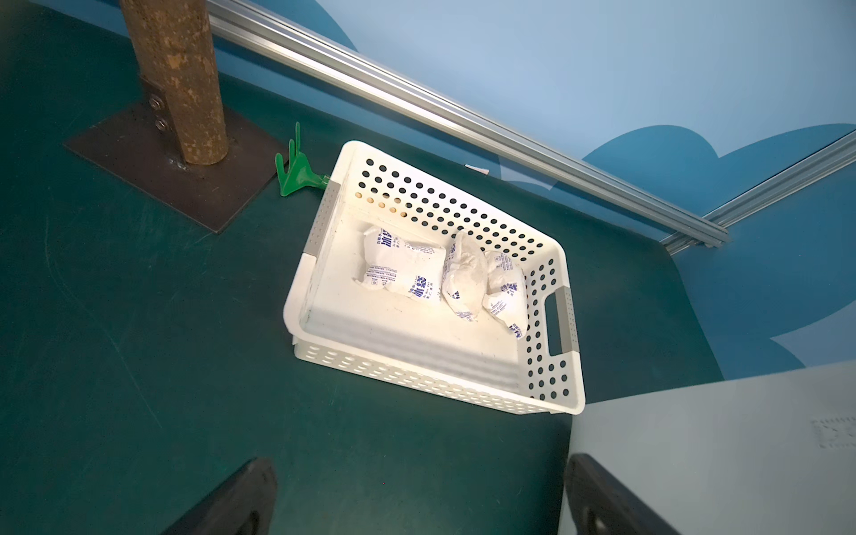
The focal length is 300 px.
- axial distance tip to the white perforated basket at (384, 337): 200 mm
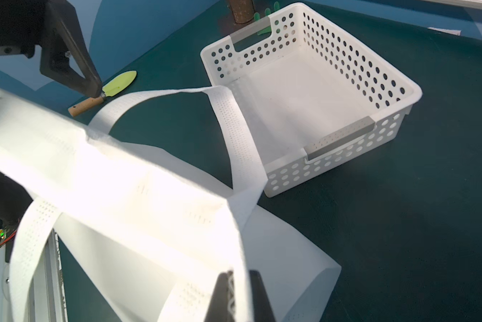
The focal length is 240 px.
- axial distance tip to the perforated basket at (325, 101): 341 mm
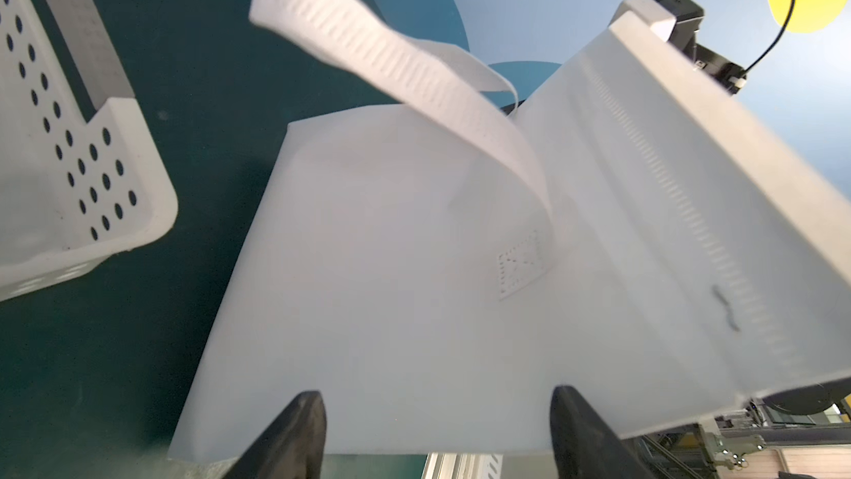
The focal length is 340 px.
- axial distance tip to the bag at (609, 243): 38 mm
